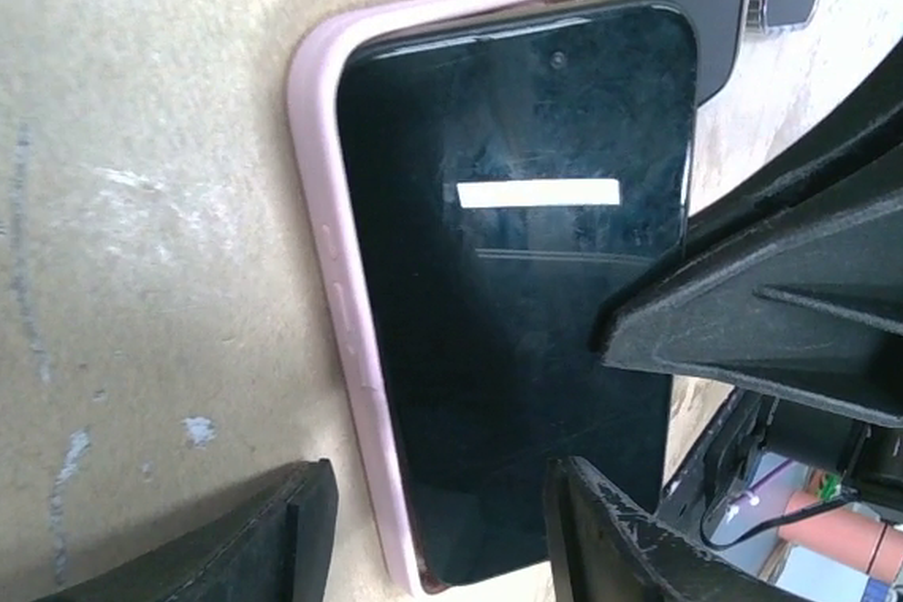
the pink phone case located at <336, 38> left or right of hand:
left
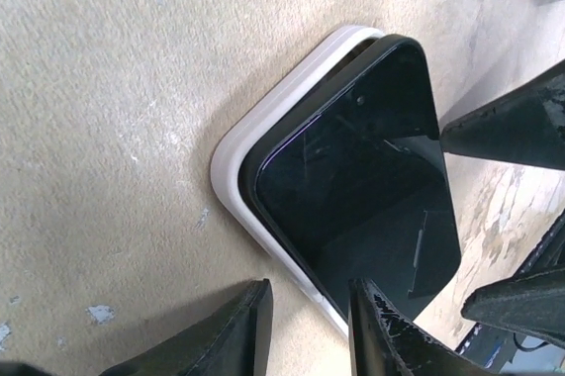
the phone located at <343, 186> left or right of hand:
right
